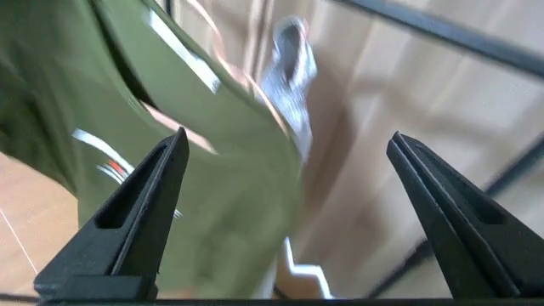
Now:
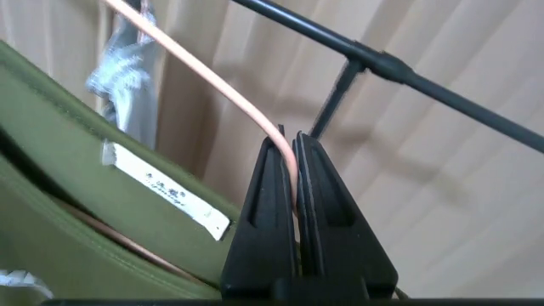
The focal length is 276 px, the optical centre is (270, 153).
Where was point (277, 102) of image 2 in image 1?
[427, 123]
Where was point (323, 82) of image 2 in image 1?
[497, 103]
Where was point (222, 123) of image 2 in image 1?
[357, 140]
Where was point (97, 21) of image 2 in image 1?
[249, 41]
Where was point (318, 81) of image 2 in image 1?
[489, 102]
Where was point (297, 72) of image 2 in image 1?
[460, 91]
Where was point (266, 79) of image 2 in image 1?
[417, 98]
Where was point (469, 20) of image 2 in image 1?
out of view
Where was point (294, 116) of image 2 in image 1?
[447, 140]
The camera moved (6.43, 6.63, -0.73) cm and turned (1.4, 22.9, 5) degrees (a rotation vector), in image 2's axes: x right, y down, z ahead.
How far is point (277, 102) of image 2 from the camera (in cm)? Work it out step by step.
Same point in image 1: (427, 123)
Lens distortion: small
Corrected for the turn = (427, 123) rotated by (-1.4, -22.9, -5) degrees = (300, 126)
Parallax in y = 126 - 102 = 24 px
Pixels from centre = 126 - 153 = -27 px
Depth = (focal length · move down - pixels from centre · move ahead) / parallax = (276 · 6.63 - (-27) · (-0.73)) / 24 = (1829.88 - 19.71) / 24 = 1810.17 / 24 = 75.4 cm
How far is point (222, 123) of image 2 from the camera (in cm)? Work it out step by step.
Same point in image 1: (357, 140)
Lens distortion: small
Corrected for the turn = (357, 140) rotated by (-1.4, -22.9, -5) degrees = (243, 145)
Parallax in y = 145 - 123 = 22 px
Pixels from centre = 145 - 153 = -8 px
Depth = (focal length · move down - pixels from centre · move ahead) / parallax = (276 · 6.63 - (-8) · (-0.73)) / 22 = (1829.88 - 5.84) / 22 = 1824.04 / 22 = 82.9 cm
